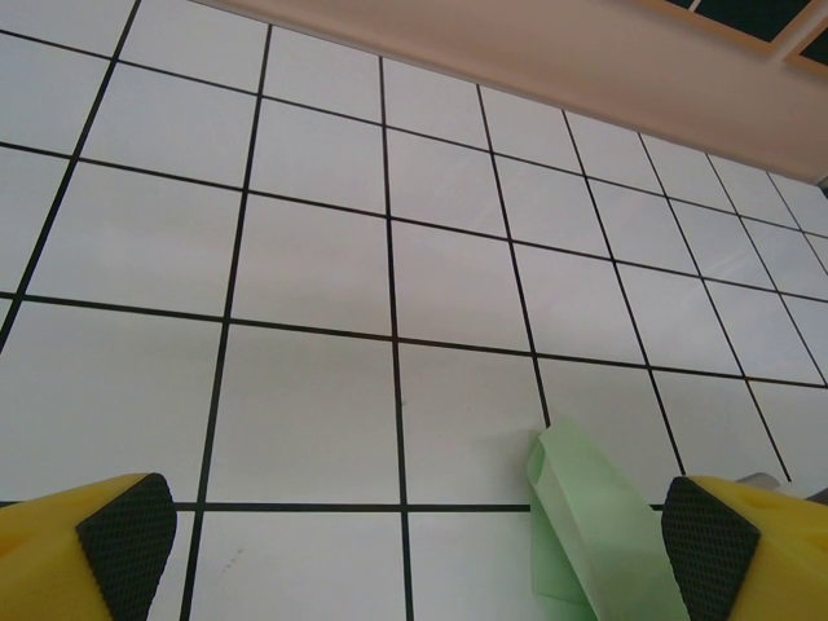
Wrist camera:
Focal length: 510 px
Input: Determine if the paper located at (602, 568) is positioned left of the end effector.
A. No
B. Yes
Output: A
Input: How far should I advance the hand so its fingertips are level with the paper located at (602, 568)?
A. 0.11 m
B. 0.42 m
C. 0.21 m
D. 0.81 m
Output: A
Input: Estimate the vertical offset, in the gripper frame, from the end-effector axis to the paper located at (602, 568).
A. down: 0.17 m
B. up: 0.17 m
Output: A
